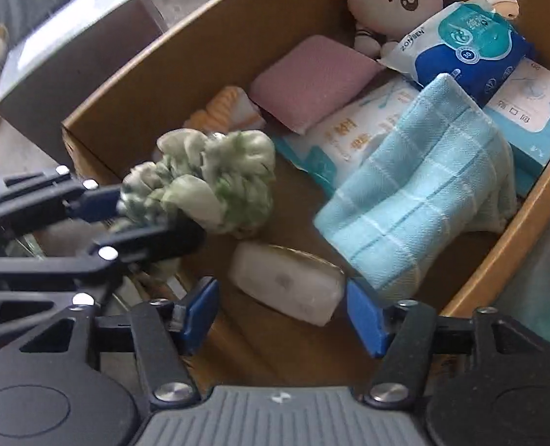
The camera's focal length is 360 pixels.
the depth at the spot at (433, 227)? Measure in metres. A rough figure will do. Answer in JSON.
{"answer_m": 0.21}
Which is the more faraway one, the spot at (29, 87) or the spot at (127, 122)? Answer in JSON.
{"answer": "spot at (29, 87)"}
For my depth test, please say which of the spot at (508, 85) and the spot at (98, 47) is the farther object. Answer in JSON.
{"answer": "spot at (98, 47)"}
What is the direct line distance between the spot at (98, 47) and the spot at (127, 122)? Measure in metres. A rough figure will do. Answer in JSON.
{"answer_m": 0.79}
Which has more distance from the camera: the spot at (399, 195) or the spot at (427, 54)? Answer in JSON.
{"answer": "spot at (427, 54)"}
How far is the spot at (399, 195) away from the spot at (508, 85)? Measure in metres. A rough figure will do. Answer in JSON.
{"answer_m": 0.17}
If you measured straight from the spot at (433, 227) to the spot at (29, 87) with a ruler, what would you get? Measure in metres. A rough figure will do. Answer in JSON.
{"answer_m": 1.13}
